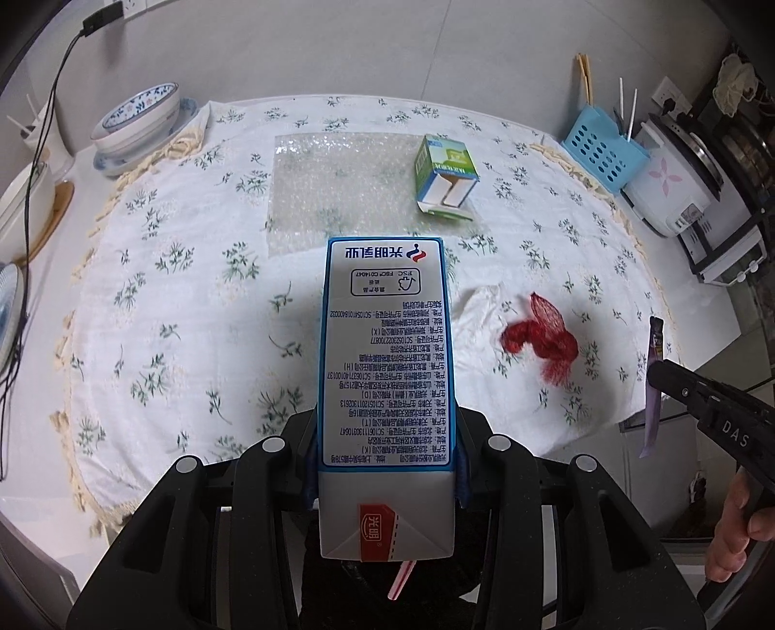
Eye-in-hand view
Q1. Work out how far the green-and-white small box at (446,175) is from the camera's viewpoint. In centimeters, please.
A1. Maybe 26.6 cm.

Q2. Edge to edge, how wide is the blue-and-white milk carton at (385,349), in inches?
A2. Probably around 1.6 in.

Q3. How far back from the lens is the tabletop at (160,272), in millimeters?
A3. It's 233 mm away.

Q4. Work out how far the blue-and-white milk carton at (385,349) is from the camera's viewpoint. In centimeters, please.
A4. It's 9.1 cm away.

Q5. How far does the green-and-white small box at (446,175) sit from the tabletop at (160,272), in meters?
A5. 0.301 m or so.

